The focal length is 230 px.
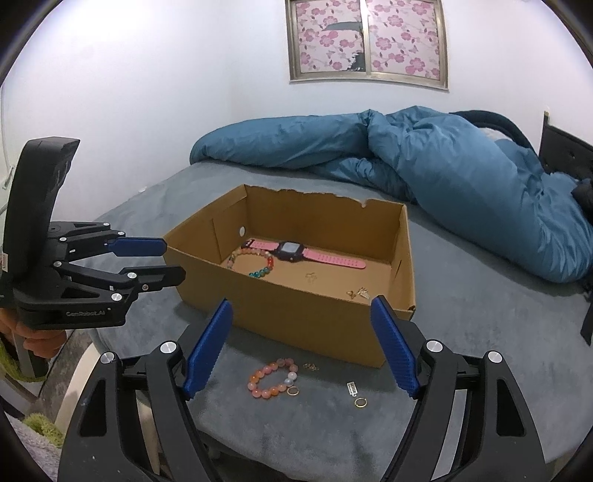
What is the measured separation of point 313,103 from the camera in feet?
5.655

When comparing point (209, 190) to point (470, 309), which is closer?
point (470, 309)

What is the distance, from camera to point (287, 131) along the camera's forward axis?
72.2 centimetres

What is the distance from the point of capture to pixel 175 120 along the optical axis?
140.1 cm

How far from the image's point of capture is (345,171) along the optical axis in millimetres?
717

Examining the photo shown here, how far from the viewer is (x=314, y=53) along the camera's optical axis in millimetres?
1524

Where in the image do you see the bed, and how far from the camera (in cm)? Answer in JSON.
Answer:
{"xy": [481, 333], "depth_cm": 24.1}

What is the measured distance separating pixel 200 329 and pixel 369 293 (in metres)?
0.281

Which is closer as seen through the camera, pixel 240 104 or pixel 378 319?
pixel 378 319

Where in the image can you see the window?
(366, 40)

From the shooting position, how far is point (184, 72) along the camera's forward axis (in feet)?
4.143

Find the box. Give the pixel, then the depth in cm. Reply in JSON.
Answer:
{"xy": [296, 318], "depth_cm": 21.2}

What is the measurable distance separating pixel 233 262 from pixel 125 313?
28.9 cm

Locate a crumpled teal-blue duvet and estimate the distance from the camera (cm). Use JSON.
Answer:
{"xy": [463, 174], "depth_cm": 35.3}

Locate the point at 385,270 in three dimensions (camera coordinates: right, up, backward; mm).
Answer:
(140, -45, -367)

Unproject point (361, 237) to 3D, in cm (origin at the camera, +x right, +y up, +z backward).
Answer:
(10.1, 1.2, -38.1)

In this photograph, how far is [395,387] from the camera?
201mm

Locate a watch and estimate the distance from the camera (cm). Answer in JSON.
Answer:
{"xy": [292, 252], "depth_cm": 38.9}

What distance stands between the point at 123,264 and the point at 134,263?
0.096 feet

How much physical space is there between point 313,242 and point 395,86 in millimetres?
1764

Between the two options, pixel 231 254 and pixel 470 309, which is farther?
pixel 231 254

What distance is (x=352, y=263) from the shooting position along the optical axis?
14.93 inches
